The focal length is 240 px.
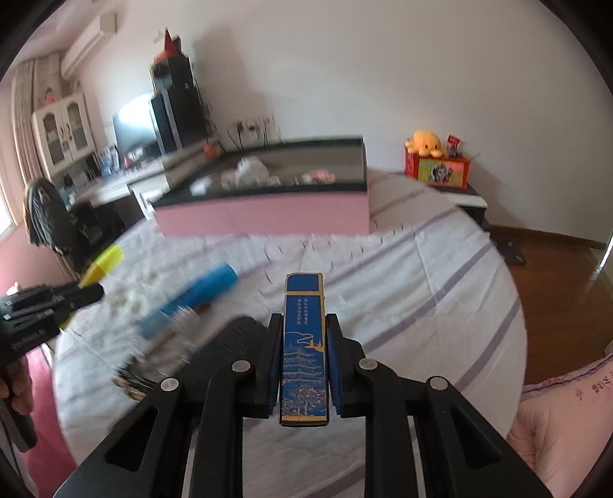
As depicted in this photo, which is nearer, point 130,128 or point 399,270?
point 399,270

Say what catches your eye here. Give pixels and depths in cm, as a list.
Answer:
- gold pagoda drawing (305, 368): 8.3 cm
- striped white quilt (422, 291): 16.3 cm
- red box (437, 169): 95.7 cm

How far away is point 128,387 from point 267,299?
0.435ft

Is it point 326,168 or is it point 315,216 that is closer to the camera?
point 315,216

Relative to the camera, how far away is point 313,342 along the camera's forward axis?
0.093 m

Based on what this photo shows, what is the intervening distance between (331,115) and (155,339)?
4.267ft

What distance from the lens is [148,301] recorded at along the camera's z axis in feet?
0.651

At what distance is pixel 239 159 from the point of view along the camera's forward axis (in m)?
0.437

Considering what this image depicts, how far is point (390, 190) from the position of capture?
30.5 cm

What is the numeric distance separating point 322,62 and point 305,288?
1313 millimetres

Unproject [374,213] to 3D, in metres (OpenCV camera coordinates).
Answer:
(0.084, -0.057, 0.263)

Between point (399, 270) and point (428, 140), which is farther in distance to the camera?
point (428, 140)

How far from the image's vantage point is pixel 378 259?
19.9cm

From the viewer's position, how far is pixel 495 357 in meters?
0.107

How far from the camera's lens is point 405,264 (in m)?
0.189

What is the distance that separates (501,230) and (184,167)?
2014mm

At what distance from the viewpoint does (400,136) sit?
3.534 ft

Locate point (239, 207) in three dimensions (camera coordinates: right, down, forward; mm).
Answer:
(-67, -59, 244)
